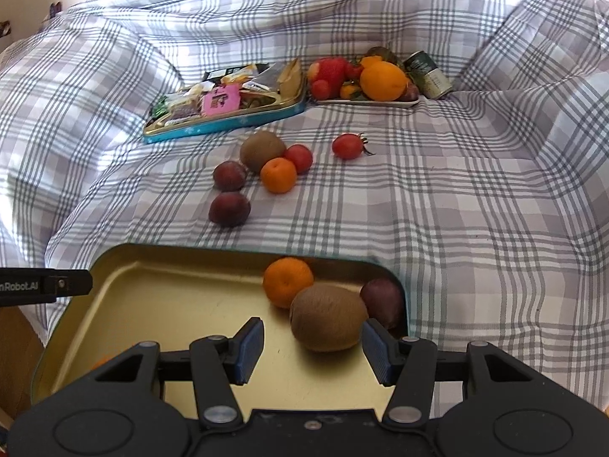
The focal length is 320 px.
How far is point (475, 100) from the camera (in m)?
0.413
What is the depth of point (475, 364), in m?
0.074
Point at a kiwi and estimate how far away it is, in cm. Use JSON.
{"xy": [328, 316], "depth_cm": 22.0}
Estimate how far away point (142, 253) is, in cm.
30.4
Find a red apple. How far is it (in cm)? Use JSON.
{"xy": [298, 154], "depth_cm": 35.1}
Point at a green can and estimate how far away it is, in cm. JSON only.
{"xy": [425, 72], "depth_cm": 48.8}
